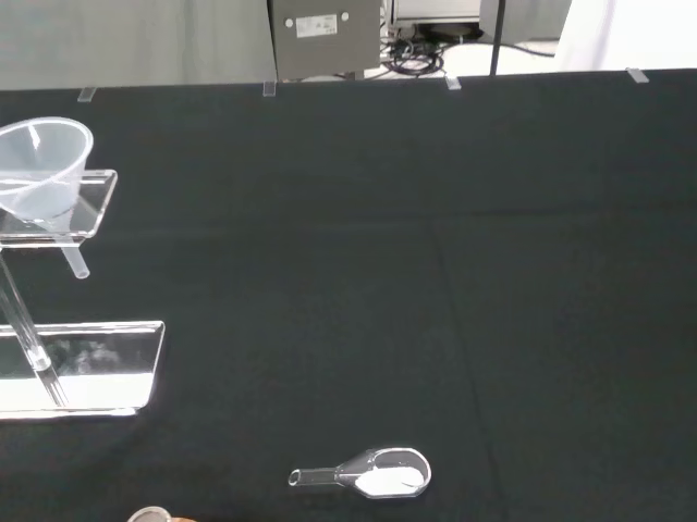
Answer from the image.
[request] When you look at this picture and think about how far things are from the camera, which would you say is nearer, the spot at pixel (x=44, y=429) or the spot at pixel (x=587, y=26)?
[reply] spot at pixel (x=44, y=429)
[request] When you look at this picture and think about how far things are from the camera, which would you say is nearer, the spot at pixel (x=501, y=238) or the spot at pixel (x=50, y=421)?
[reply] spot at pixel (x=50, y=421)
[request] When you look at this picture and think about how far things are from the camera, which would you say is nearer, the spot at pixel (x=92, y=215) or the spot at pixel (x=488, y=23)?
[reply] spot at pixel (x=92, y=215)
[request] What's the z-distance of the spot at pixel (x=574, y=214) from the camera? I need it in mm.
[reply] 756
